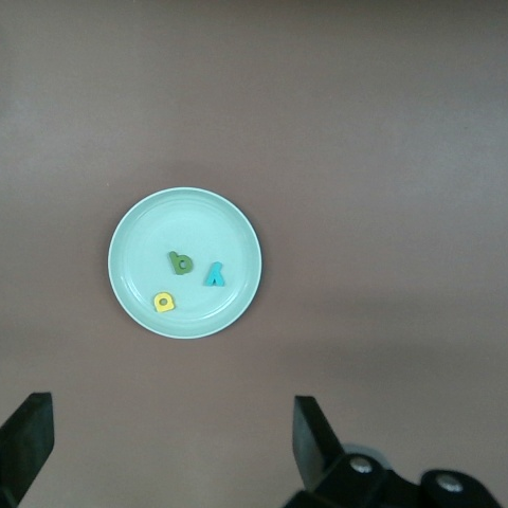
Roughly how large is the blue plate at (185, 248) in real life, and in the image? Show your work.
Real size ≈ 19.8 cm
Edges: (108, 262), (260, 262)
Size in pixels = 260 − 108 = 152 px
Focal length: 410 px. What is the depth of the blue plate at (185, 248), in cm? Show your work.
Depth = focal length × real size ÷ size in pixels = 410 × 19.8 ÷ 152 = 53.4 cm
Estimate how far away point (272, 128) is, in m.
0.531
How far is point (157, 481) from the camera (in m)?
0.602
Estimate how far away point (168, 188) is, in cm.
54.4
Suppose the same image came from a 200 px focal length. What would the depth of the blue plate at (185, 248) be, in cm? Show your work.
Depth = focal length × real size ÷ size in pixels = 200 × 19.8 ÷ 152 = 26.1 cm
